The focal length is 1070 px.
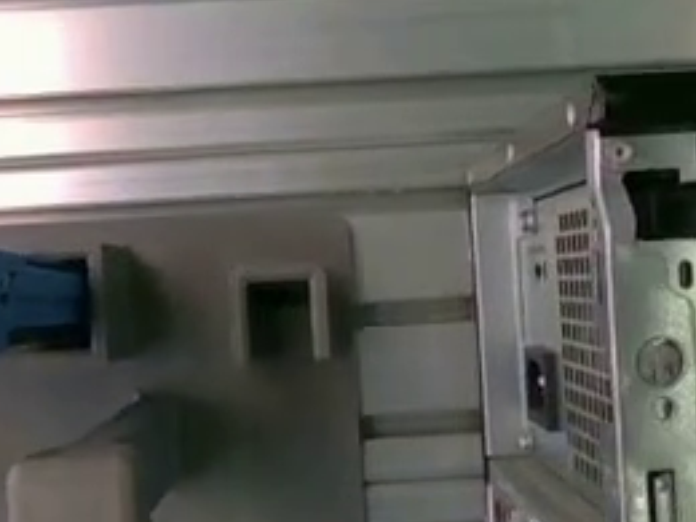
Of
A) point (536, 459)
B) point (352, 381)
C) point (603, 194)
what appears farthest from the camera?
point (352, 381)

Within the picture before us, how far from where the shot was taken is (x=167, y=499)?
0.365 metres

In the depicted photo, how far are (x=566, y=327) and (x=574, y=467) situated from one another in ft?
0.131

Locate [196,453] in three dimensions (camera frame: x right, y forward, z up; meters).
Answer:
(-0.052, 0.366, -0.067)

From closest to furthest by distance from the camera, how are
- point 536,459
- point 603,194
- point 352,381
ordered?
point 603,194 → point 536,459 → point 352,381

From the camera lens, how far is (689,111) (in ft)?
0.691

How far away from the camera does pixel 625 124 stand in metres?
0.210

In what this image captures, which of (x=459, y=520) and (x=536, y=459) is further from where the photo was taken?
(x=459, y=520)

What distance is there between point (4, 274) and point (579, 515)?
0.156 metres

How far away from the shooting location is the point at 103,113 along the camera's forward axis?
374 mm

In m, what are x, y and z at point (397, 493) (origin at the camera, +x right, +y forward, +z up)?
(0.017, 0.375, -0.082)

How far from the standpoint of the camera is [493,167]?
327 millimetres

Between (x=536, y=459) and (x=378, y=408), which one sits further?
(x=378, y=408)

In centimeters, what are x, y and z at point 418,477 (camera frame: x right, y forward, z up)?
(2.5, 37.7, -7.7)

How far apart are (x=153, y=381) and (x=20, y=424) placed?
4.8cm

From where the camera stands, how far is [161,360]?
367mm

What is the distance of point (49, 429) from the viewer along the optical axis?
36.1cm

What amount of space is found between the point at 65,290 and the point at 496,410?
5.92 inches

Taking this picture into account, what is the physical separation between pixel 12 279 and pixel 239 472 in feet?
0.463

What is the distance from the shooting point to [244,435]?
0.368 metres

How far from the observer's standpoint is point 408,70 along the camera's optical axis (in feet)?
1.243

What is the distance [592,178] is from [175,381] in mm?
195
